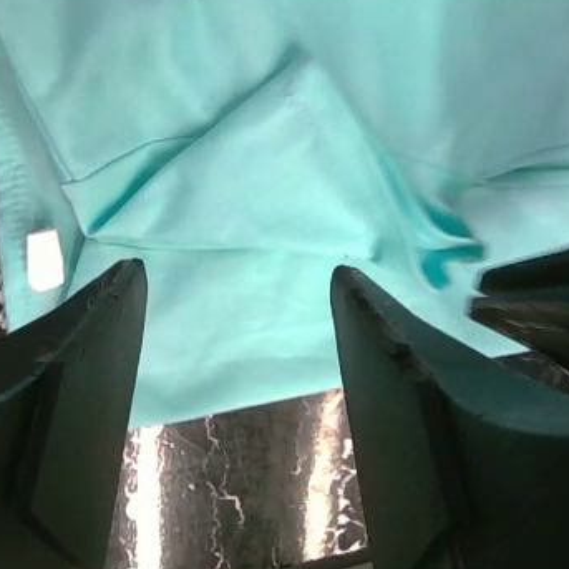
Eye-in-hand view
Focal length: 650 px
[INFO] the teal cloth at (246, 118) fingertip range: 117 millimetres
